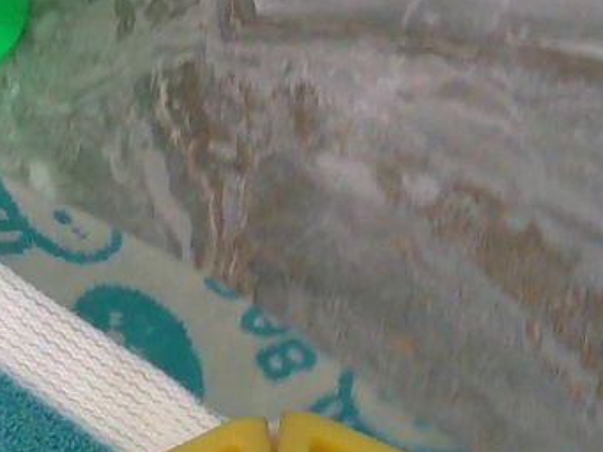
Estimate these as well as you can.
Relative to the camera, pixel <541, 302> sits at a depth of 25.1 cm.
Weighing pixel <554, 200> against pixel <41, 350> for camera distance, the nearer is pixel <41, 350>.
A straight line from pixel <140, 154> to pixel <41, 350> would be 23.5 cm long.
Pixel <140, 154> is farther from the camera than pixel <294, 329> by 5.9 cm.
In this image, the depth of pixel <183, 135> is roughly 32.9 cm.
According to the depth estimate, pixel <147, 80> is 35.1 cm from the camera.
